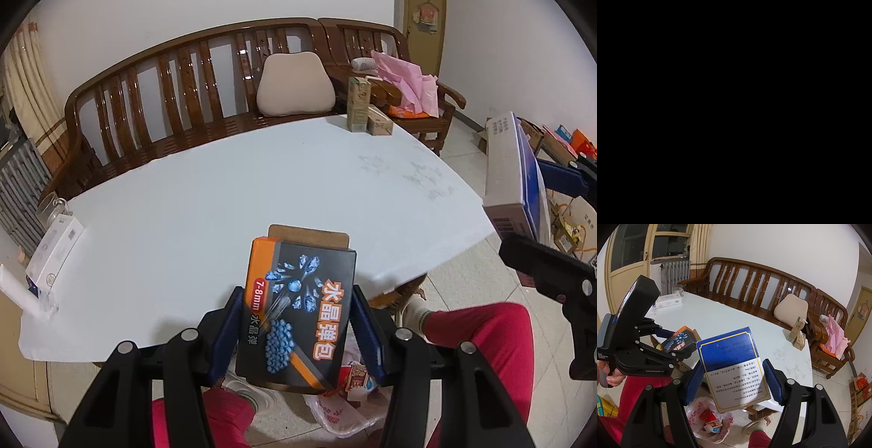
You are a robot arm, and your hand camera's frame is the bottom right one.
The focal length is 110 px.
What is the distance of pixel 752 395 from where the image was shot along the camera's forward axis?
0.093 meters

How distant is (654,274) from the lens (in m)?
0.897

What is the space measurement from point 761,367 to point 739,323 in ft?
1.540

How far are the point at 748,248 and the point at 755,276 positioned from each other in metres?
0.464

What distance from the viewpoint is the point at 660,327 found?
17.5 cm

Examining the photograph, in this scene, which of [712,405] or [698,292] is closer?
[712,405]

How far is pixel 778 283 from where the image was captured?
1.255 metres

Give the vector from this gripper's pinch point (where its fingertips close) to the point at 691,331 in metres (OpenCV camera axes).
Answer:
(-0.090, -0.043, 0.079)

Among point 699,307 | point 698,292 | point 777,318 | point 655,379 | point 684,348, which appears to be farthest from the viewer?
point 698,292

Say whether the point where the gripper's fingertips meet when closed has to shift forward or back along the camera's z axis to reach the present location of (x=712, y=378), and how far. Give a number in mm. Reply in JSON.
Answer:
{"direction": "back", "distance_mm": 31}

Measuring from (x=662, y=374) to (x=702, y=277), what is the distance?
1.563 m

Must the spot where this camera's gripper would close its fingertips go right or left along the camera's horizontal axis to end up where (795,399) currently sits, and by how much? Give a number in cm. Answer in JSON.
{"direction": "right", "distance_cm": 3.9}

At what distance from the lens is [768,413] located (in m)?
0.413

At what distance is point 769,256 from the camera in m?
1.105

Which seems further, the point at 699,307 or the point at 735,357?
the point at 699,307

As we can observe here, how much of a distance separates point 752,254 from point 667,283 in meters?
1.230

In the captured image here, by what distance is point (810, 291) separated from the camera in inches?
41.75

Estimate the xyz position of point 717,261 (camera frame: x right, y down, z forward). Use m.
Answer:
(-0.265, -1.149, 1.361)

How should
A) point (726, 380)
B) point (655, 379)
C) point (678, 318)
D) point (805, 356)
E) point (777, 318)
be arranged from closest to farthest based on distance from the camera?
point (726, 380) < point (655, 379) < point (805, 356) < point (678, 318) < point (777, 318)

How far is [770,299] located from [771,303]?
0.206 ft

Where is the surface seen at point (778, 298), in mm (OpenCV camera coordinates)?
(589, -481, 1274)

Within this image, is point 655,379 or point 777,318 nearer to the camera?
point 655,379

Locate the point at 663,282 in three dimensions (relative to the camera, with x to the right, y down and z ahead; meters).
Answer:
(-0.918, -0.670, 1.019)

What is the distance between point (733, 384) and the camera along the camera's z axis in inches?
3.80

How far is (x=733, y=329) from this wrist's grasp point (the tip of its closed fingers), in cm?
37.8

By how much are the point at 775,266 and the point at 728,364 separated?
60.25 inches

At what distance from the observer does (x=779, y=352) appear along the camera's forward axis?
1.420 feet
